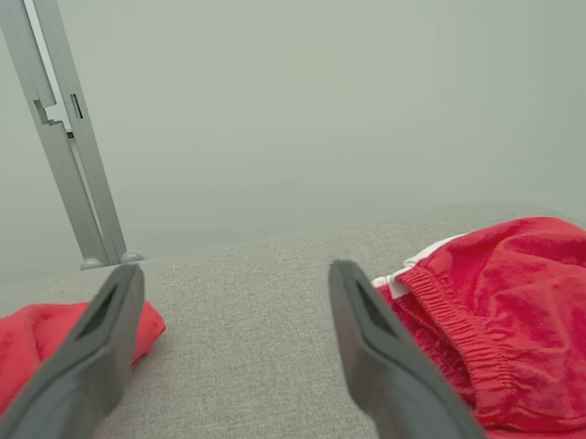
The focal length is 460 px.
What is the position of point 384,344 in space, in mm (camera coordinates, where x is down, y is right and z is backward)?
(22, 15, -83)

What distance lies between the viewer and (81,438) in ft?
0.222

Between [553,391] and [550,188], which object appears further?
[550,188]

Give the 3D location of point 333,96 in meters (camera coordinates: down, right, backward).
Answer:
(-0.181, 0.057, -0.712)

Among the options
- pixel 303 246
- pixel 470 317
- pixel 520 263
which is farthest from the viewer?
pixel 303 246

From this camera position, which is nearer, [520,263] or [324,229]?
[520,263]

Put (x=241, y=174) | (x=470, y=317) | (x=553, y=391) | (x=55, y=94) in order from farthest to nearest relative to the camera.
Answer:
(x=241, y=174) → (x=55, y=94) → (x=470, y=317) → (x=553, y=391)

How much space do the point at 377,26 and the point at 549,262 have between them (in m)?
0.500

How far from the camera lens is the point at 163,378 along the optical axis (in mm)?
278

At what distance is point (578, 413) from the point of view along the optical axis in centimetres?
21.9

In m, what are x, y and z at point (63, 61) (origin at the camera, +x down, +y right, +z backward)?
(-0.220, -0.316, -0.609)

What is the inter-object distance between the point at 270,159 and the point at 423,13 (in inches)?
11.50

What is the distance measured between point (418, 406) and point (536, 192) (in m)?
0.872

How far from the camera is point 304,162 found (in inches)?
29.26

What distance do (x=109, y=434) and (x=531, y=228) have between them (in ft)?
0.929

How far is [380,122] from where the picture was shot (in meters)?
0.744

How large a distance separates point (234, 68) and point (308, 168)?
0.193m

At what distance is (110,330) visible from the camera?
0.083 metres

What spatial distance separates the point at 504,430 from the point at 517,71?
66.1 cm

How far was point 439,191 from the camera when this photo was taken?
81.4cm

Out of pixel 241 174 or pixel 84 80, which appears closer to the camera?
pixel 84 80

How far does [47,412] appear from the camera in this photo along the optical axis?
6.5 cm

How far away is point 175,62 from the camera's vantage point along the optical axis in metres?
0.644
